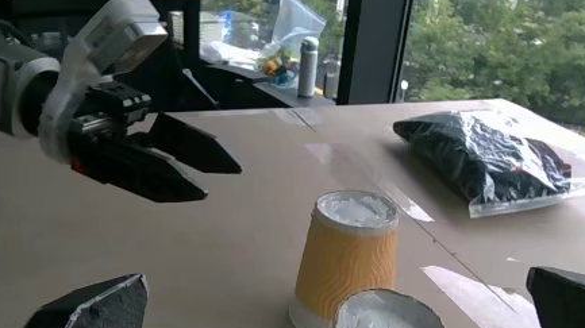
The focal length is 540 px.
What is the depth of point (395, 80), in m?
1.302
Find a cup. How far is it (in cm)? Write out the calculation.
Position in the image: (347, 257)
Endpoints: (303, 257), (393, 279)
Size in the image = √((393 - 303)² + (279 - 257)²) = 93 px
True size ≈ 5.9 cm
Distance from the camera = focal length · true size / size in the image = 540 · 5.9 / 93 = 34.3 cm
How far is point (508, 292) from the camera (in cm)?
41.4
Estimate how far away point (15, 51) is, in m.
0.346
